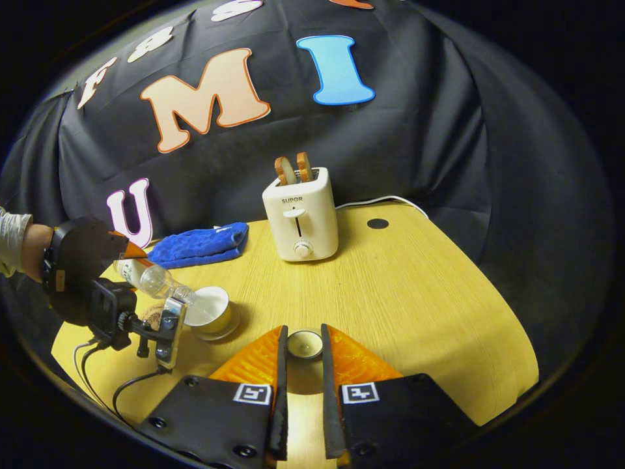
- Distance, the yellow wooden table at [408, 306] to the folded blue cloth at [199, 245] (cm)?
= 53.7
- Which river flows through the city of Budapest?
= The Danube
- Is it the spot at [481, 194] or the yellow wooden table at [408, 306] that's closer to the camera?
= yellow wooden table at [408, 306]
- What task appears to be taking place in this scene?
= Two grippers appear to be handling items on a table, with one holding a clear bottle near a white cup.
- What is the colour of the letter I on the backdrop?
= The letter I on the backdrop is blue.
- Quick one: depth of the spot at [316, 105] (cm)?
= 47.6
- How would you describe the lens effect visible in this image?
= Strong wide-angle fisheye distortion with dark corners
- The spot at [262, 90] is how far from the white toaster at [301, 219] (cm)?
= 45.7
